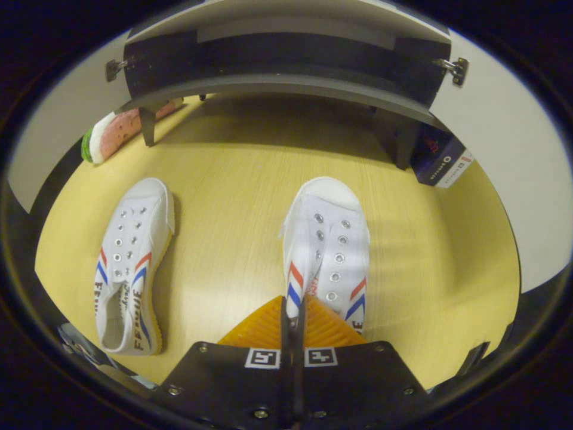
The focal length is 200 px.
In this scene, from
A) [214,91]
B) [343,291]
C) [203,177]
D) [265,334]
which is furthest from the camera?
[203,177]

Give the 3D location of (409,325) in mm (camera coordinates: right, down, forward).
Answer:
(126, 128, 137)

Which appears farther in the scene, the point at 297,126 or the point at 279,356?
the point at 297,126

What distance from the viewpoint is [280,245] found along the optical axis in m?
0.186

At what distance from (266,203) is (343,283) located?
0.413 ft

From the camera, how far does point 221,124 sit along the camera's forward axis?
0.311 metres

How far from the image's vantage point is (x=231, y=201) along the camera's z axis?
21.3 cm

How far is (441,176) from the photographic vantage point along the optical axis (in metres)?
0.224

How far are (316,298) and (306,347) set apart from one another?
0.056 metres

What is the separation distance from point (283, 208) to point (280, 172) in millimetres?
62

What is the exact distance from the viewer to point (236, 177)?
0.234 m

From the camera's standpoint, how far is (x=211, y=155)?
258 mm

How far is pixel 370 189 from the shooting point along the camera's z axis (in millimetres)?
232

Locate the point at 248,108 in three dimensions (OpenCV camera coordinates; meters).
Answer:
(-0.084, -0.260, 0.351)

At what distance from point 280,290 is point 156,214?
0.475ft

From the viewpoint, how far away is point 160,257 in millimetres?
154

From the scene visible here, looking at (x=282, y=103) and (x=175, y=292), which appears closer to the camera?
(x=175, y=292)

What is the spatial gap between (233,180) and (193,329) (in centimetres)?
19.7

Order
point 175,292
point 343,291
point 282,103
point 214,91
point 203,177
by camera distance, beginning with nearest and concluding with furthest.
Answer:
point 343,291
point 175,292
point 214,91
point 203,177
point 282,103

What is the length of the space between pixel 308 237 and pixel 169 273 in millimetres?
146

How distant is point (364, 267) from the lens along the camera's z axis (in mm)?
139

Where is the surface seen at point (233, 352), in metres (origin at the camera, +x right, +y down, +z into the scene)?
(-0.024, 0.070, 0.063)

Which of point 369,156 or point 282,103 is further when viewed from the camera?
point 282,103
